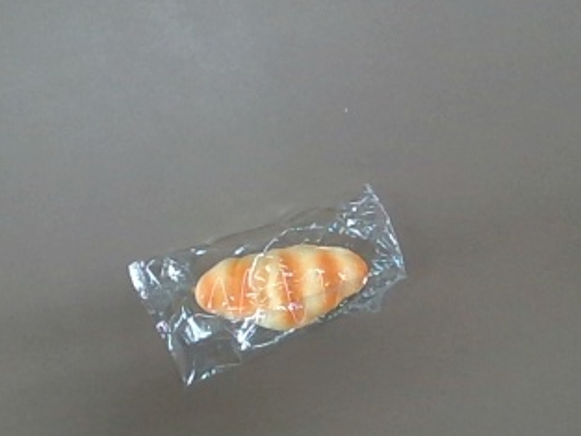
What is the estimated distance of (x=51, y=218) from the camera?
54.9cm

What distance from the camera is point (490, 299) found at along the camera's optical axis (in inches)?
23.91

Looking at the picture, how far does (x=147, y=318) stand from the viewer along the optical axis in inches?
22.48

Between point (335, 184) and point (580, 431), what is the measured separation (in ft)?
0.993

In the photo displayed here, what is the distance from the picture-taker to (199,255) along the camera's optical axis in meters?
0.566

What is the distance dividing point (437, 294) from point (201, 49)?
273 mm

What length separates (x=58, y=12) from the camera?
1.731ft

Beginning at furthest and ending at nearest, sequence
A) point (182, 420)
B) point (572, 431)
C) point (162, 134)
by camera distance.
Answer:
1. point (572, 431)
2. point (182, 420)
3. point (162, 134)

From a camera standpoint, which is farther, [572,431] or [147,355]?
[572,431]

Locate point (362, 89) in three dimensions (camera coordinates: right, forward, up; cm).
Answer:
(5.5, 56.7, 10.0)

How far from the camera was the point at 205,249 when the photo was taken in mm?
567

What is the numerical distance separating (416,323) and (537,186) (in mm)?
148

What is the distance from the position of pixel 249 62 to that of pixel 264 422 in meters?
0.292

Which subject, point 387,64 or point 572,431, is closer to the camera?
point 387,64

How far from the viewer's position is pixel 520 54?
0.579 m

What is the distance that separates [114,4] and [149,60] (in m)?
0.049

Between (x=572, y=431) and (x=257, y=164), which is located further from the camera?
(x=572, y=431)

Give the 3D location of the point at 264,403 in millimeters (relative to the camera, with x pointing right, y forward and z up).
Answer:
(-22, 594, -152)

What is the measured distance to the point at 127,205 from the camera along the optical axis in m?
0.556

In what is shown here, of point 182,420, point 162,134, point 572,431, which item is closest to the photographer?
point 162,134

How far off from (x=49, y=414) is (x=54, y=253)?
13.4cm

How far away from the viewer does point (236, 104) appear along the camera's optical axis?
0.555m

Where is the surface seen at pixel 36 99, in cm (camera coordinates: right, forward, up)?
(-19.5, 53.5, 9.1)
